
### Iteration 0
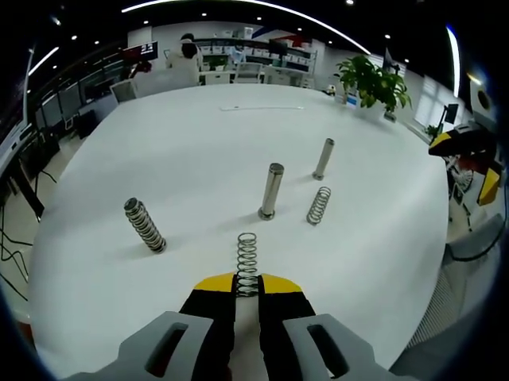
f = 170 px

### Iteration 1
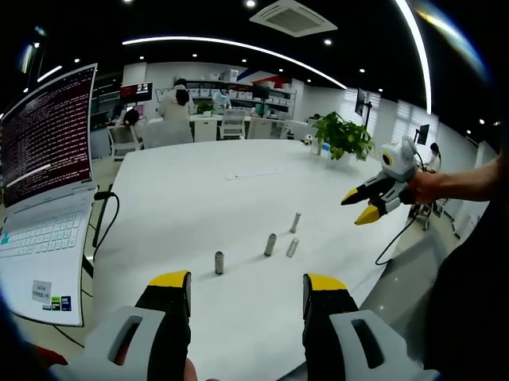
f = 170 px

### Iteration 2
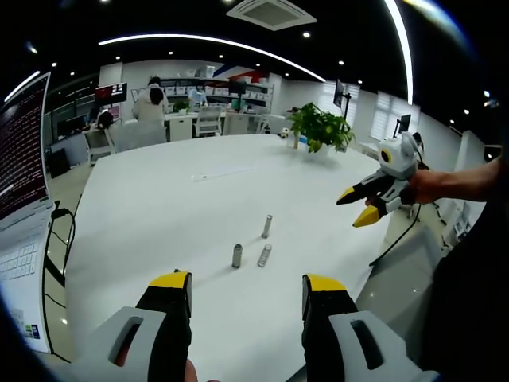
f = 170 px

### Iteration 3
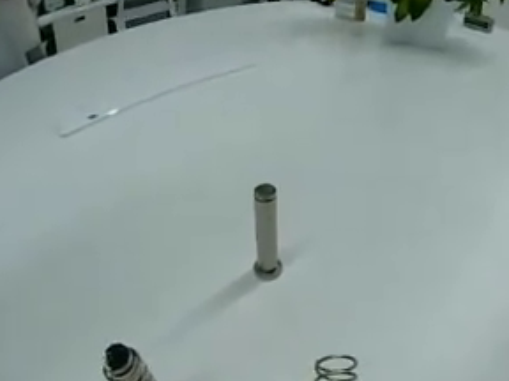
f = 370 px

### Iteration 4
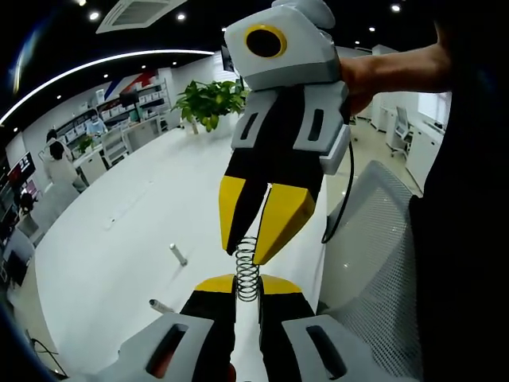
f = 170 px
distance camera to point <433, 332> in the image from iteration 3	175 mm
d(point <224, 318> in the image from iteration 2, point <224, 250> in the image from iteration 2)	146 mm
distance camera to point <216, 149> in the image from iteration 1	961 mm
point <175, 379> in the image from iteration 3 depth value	165 mm
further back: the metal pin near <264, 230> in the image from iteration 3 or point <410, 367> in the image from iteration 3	the metal pin near <264, 230> in the image from iteration 3
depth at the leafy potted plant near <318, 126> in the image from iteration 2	776 mm
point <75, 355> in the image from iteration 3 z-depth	179 mm
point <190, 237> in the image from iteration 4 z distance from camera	343 mm
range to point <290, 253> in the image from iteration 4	292 mm
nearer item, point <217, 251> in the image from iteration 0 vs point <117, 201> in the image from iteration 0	point <217, 251> in the image from iteration 0
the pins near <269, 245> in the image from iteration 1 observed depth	321 mm
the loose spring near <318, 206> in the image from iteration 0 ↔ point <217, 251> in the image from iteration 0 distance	120 mm
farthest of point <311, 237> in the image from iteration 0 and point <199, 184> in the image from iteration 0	point <199, 184> in the image from iteration 0
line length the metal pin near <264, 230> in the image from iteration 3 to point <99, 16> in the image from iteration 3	2860 mm
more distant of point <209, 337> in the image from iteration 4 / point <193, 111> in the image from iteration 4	point <193, 111> in the image from iteration 4
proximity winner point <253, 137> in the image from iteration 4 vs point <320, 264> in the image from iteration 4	point <253, 137> in the image from iteration 4
